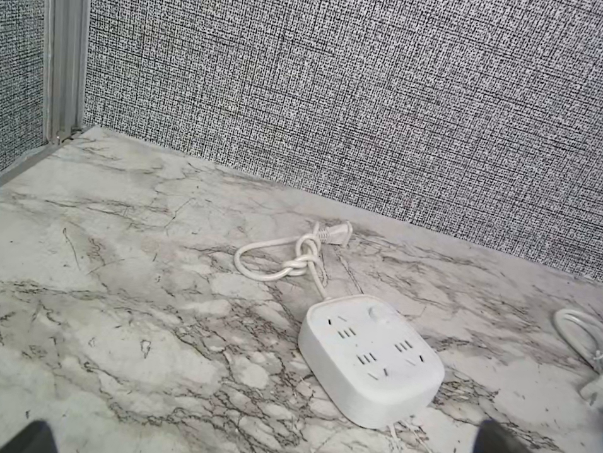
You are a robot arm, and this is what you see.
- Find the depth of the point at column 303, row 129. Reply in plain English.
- Seen from the camera, the point at column 303, row 129 lies at a depth of 0.630 m.
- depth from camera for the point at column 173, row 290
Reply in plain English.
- The distance from the camera to the point at column 173, row 290 is 0.372 m.
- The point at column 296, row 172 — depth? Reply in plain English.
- In this image, the depth of the point at column 296, row 172 is roughly 0.659 m.
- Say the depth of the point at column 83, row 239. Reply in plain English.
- Along the camera's viewing axis, the point at column 83, row 239 is 0.385 m out.
